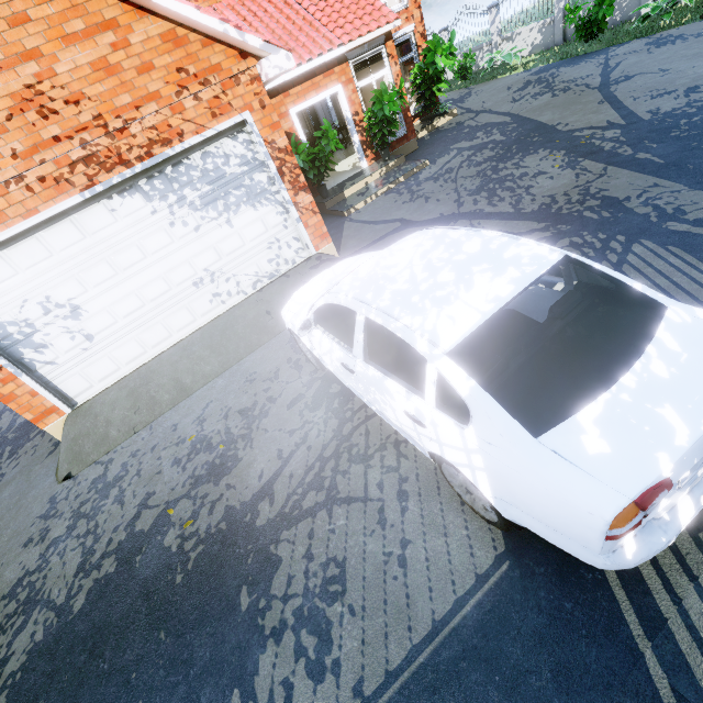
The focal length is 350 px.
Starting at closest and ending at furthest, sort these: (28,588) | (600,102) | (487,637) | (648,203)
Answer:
1. (487,637)
2. (28,588)
3. (648,203)
4. (600,102)

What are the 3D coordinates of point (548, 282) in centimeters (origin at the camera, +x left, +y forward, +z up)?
(-158, 281, 55)

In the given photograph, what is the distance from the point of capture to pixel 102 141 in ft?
15.9

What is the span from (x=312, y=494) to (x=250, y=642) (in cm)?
113

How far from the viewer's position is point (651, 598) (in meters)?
1.98

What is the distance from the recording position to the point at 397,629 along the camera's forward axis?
7.57ft

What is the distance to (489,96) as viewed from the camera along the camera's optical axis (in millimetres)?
13867

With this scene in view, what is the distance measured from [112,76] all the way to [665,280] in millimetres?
7137

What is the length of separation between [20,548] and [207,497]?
268 cm

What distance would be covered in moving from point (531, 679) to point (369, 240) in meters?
6.95

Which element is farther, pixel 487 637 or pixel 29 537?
pixel 29 537

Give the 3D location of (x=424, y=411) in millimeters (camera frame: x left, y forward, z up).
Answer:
(-483, 2322, -396)

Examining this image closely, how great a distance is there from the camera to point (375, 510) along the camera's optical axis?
2.97 metres

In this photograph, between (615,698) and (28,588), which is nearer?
(615,698)

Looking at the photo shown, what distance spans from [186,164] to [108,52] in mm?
1461

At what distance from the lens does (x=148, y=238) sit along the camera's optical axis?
18.5 ft

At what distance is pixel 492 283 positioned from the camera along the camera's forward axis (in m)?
2.33

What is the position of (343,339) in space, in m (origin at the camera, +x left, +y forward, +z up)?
(0.10, 4.41, 0.14)

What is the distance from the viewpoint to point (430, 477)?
3.01m

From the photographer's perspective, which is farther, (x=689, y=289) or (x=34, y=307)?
(x=34, y=307)

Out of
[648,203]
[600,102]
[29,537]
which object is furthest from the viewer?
[600,102]

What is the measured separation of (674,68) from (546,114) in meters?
2.68

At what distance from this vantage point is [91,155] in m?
4.85
